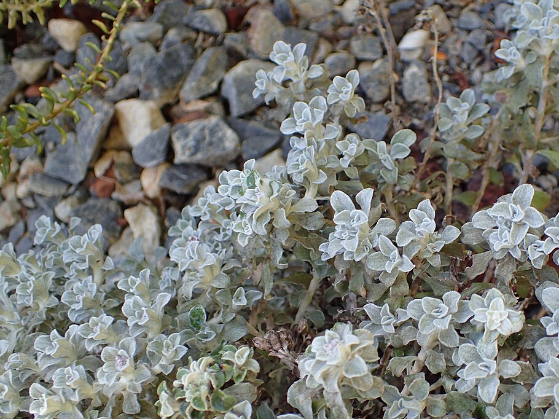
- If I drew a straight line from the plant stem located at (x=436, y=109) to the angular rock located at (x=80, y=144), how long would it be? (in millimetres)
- They're about 184 mm apart.
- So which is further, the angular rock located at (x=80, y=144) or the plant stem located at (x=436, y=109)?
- the angular rock
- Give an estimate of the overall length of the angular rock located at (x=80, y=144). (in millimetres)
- around 45 mm
